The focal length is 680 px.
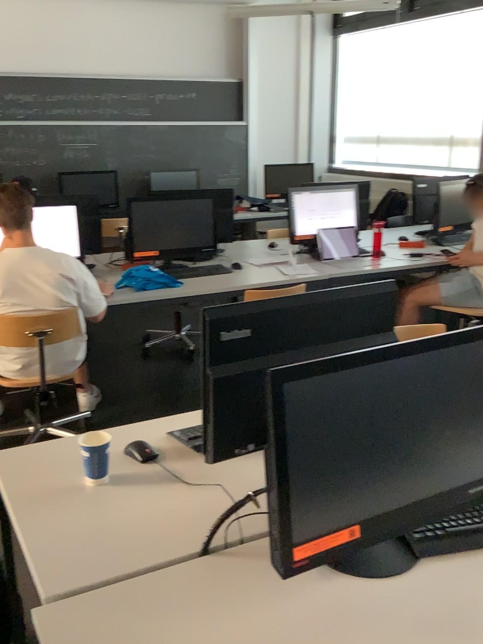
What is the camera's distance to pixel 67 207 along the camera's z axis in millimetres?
3917

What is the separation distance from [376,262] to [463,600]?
3.36 meters

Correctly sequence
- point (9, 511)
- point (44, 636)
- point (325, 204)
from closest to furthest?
point (44, 636) < point (9, 511) < point (325, 204)

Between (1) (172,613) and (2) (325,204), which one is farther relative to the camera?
(2) (325,204)

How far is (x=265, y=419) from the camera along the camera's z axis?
1.20 m

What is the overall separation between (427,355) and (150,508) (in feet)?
2.42

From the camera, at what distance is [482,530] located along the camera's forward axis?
147 cm

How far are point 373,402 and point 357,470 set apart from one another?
0.43 feet

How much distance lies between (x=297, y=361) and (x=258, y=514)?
469 mm

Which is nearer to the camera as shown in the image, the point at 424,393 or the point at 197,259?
the point at 424,393

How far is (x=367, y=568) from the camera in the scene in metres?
1.35

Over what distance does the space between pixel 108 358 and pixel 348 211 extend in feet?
6.53

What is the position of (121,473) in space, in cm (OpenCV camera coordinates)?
(-31, 39, 175)

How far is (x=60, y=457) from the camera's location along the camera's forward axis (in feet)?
5.99

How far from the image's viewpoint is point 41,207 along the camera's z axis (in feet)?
12.8

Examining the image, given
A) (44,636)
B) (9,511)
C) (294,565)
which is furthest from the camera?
(9,511)

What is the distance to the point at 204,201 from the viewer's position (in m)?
4.70

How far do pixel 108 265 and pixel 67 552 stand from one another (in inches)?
130

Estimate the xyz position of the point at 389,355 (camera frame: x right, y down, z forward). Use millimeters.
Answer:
(283, 63, 1299)

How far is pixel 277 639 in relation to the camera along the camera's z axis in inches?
46.4

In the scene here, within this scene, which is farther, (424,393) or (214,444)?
(214,444)

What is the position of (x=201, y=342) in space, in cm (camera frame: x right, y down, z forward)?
(-9, 5, 156)

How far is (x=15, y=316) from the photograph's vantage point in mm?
3078
